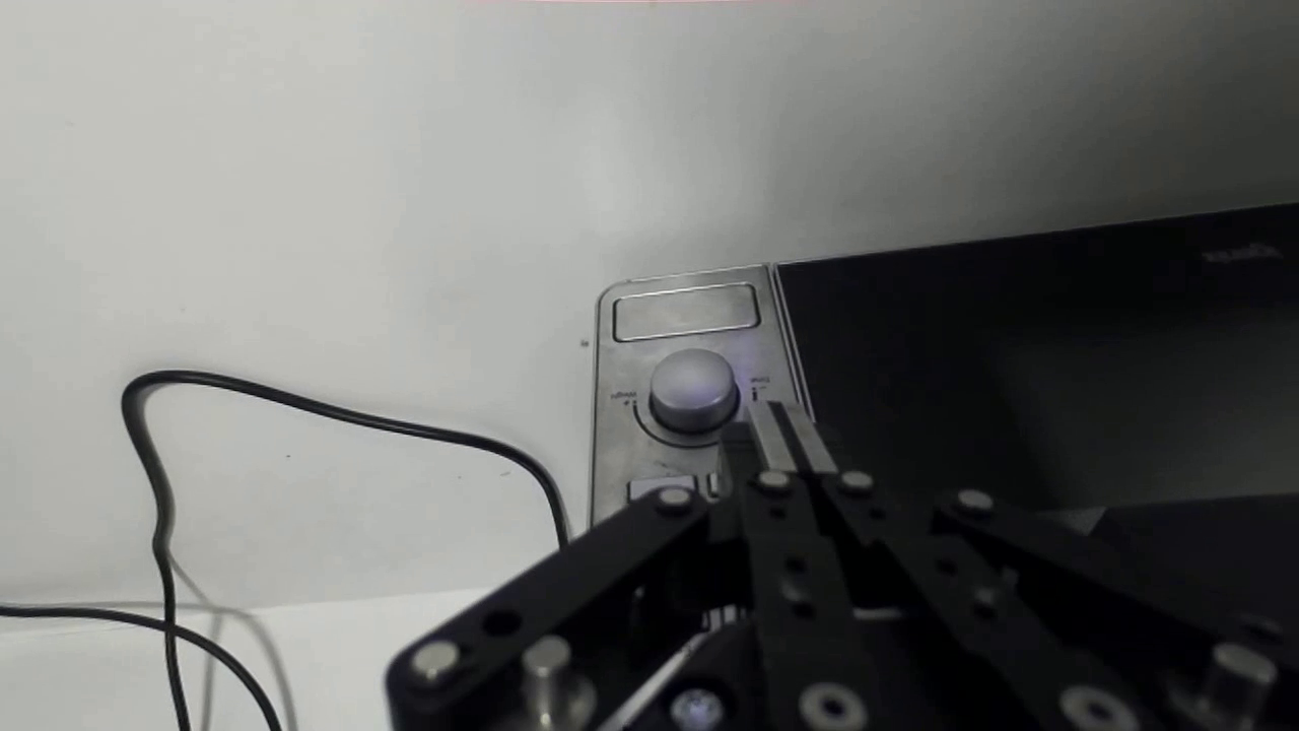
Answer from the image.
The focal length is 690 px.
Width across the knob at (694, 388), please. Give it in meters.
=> 0.032
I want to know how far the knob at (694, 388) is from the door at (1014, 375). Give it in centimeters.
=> 11.3
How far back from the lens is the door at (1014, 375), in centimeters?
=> 24.6
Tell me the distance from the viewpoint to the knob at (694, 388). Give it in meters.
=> 0.245
